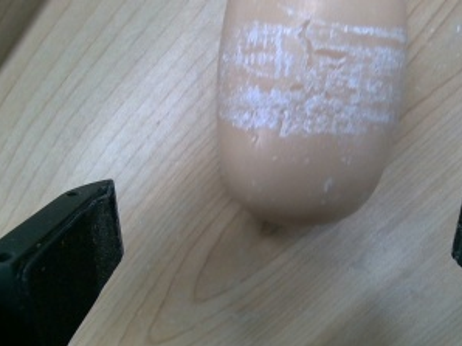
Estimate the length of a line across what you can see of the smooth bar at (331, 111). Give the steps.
True size ~ 5.5 cm
Endpoints: (217, 111), (400, 111)
Size in the image = 400 - 217 = 183 px
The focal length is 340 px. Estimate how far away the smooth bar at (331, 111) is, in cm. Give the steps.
Depth = focal length * true size / size in the image = 340 * 5.5 / 183 = 10.2 cm
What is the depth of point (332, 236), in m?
0.132
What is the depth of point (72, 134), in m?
0.128
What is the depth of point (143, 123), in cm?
12.6
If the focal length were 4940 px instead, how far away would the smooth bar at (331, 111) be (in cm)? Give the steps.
Depth = focal length * true size / size in the image = 4940 * 5.5 / 183 = 148.5 cm
